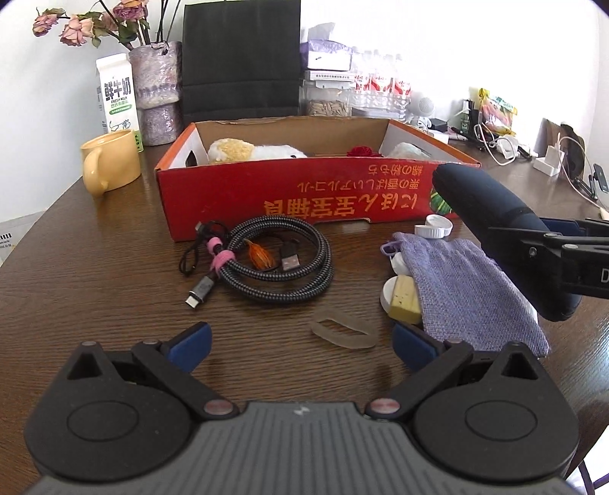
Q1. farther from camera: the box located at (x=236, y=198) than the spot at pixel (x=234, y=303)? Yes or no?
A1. Yes.

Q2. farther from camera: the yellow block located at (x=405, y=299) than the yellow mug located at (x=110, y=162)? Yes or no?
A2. No.

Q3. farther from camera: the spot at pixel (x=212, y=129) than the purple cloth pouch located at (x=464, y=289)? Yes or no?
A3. Yes.

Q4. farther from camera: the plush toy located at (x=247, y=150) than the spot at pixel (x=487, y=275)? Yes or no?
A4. Yes.

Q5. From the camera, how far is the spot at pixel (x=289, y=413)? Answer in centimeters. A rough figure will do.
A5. 6 centimeters.

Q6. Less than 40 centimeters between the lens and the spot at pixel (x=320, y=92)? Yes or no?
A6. No.

